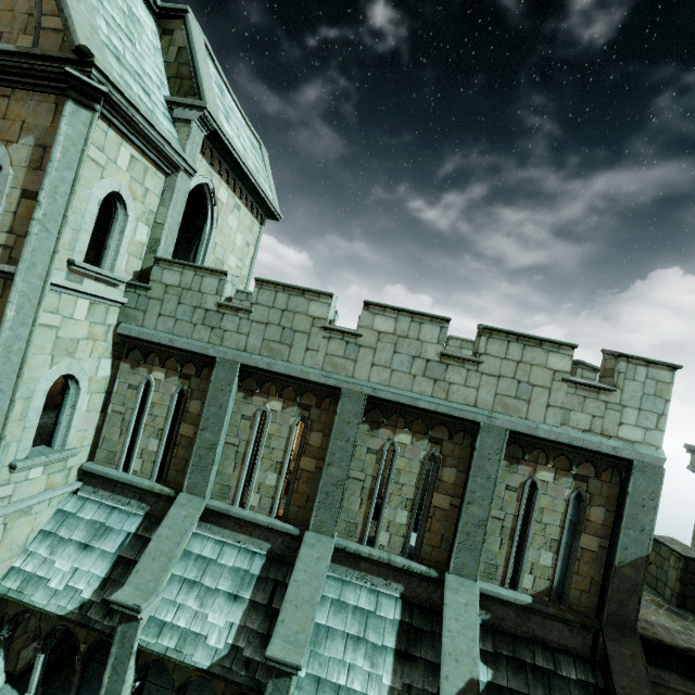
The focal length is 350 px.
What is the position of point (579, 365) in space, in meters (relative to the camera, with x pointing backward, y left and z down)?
(-10.27, -6.85, 0.53)

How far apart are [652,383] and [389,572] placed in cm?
710

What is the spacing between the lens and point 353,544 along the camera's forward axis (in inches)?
314

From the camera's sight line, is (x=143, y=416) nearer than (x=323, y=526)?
No

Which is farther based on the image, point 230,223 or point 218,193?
point 230,223

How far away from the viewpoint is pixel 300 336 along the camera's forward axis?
841 cm

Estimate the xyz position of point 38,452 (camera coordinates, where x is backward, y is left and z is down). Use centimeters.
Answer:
(-786, 699, 237)

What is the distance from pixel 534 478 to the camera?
304 inches

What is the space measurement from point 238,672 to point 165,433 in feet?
17.2

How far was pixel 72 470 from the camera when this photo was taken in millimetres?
8703

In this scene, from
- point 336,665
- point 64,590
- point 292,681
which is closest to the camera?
point 292,681

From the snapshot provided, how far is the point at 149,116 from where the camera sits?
312 inches

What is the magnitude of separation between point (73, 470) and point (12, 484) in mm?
1457

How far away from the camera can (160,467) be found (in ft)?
29.0

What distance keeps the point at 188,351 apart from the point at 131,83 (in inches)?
246

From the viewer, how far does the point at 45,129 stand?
7.01 m

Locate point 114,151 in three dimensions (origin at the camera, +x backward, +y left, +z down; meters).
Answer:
(-7.88, 5.28, -4.44)

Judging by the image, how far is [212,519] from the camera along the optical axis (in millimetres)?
8461

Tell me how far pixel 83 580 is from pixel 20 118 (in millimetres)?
9804

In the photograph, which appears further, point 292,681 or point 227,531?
point 227,531

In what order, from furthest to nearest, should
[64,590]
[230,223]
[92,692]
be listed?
[230,223] → [92,692] → [64,590]

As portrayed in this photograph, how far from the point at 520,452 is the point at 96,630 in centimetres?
971

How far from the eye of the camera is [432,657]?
23.1 ft
